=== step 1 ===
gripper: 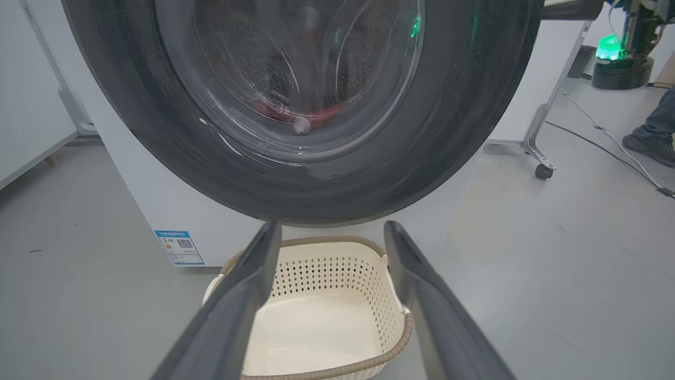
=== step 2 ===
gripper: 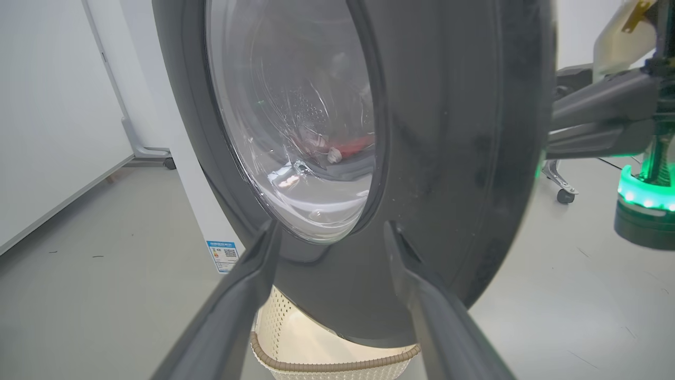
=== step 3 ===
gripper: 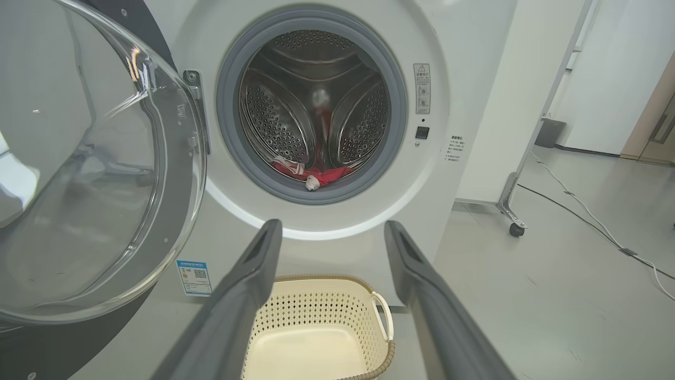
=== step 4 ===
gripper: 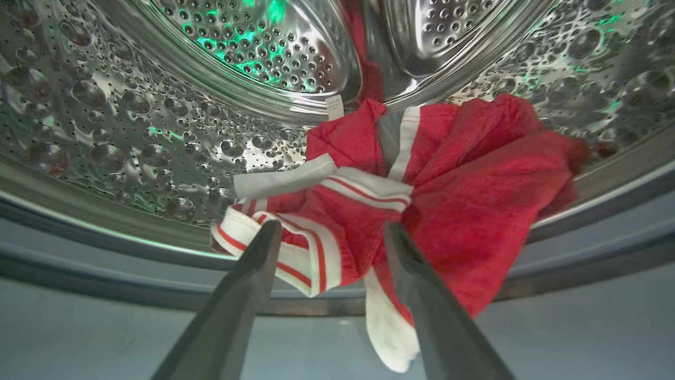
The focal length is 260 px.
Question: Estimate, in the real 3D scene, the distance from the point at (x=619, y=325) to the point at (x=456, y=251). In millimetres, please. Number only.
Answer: 53

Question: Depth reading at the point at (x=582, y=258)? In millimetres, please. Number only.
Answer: 88

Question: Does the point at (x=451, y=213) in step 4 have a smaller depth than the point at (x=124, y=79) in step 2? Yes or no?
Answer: yes

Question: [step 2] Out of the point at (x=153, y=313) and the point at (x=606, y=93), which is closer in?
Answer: point at (x=606, y=93)

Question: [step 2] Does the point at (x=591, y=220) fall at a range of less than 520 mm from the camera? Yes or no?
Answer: no

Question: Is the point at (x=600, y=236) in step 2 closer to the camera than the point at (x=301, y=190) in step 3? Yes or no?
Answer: no

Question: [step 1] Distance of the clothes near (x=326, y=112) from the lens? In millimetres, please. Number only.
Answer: 422

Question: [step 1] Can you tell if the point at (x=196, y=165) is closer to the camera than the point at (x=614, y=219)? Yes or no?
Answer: yes

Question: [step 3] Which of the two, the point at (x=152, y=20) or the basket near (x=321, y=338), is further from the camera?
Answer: basket near (x=321, y=338)

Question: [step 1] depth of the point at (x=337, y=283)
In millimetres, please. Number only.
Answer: 549

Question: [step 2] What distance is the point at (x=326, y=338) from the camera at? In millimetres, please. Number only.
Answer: 541

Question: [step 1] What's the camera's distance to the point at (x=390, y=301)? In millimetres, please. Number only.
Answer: 435

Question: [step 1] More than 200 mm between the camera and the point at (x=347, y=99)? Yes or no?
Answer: yes

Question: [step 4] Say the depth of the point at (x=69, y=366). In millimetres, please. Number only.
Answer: 98

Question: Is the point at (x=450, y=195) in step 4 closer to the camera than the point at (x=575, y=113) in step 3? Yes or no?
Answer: yes

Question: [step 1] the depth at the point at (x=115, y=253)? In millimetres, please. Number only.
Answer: 624

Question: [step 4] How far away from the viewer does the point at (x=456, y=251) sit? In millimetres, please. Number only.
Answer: 106

